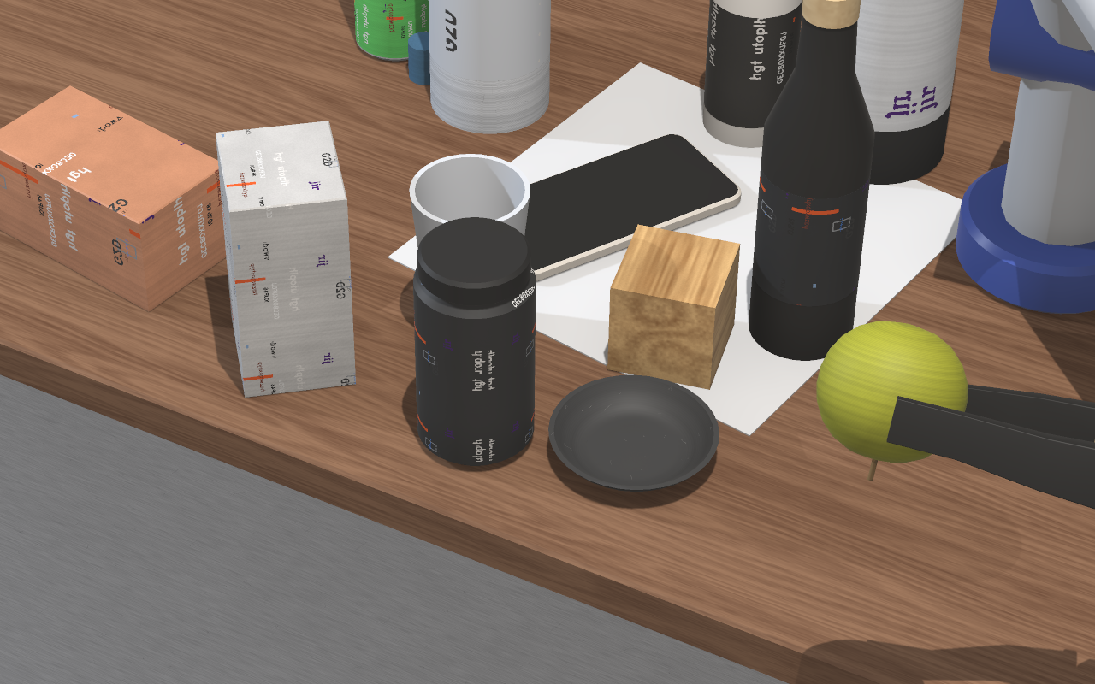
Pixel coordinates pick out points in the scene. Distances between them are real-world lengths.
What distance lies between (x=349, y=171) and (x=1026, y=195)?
413 mm

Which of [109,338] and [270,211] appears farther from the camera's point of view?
[109,338]

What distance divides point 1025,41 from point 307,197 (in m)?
0.398

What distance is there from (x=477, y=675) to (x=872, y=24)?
1037 millimetres

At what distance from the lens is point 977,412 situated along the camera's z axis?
116.9cm

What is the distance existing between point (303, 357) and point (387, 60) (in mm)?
328

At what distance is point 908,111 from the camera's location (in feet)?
5.210

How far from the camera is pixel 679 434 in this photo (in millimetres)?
1441

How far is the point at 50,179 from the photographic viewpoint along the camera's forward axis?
151.3cm

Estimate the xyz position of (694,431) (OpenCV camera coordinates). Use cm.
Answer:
(8.0, 4.9, 143.7)

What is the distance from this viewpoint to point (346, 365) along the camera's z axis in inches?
57.67

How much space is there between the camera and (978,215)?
1542 millimetres

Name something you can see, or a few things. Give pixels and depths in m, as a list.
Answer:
- bottle (813,192): 1.418 m
- bowl (634,433): 1.442 m

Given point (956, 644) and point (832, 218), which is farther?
point (832, 218)

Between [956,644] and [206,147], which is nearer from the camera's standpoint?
[956,644]

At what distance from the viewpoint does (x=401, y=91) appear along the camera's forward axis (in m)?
1.693

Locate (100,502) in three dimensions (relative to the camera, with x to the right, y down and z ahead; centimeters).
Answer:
(-43.9, 15.8, 259.4)

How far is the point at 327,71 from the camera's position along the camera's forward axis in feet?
5.610
